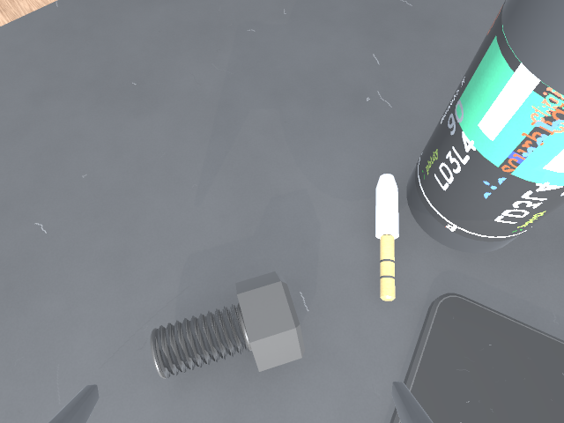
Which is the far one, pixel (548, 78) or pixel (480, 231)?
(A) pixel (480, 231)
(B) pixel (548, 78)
A
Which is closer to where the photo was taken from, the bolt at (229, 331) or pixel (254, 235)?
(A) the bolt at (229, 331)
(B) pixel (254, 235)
A
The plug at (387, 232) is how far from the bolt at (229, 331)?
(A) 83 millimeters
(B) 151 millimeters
A
